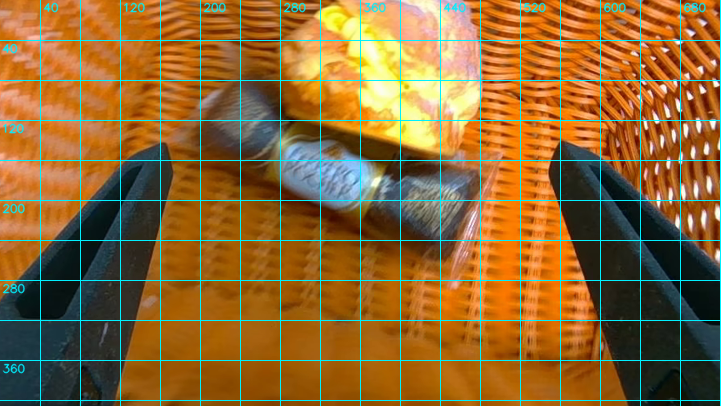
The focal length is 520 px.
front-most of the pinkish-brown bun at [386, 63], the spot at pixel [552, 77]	the pinkish-brown bun at [386, 63]
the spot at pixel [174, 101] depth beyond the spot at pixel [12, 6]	68 mm
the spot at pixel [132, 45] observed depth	238 mm
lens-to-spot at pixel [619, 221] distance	96 mm
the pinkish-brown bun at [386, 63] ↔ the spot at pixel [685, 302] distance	134 mm
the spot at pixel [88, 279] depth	77 mm
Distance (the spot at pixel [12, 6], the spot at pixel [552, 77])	233 mm
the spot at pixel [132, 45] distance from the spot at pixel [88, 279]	195 mm
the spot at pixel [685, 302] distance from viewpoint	82 mm
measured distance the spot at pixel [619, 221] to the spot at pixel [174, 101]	210 mm
